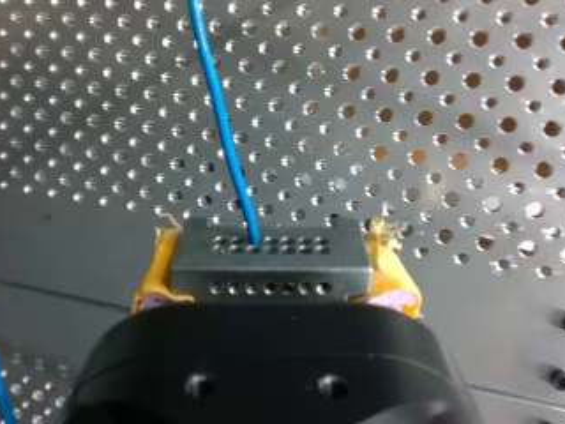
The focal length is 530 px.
Depth estimate for pixel (465, 341), please. Use cm. -> 28.8 cm.
What's the straight distance from pixel (191, 76) over to pixel (212, 204), in cm? -> 7.6 cm.
Give me the depth of pixel (399, 119). Use cm. -> 28.1 cm.
distance camera pixel (191, 76)
Use cm. -> 31.0 cm.
So how far is pixel (558, 73) from pixel (465, 341), in cm? -> 14.3 cm.
Pixel (348, 83) from pixel (399, 119), distance, in cm? -> 3.3 cm.
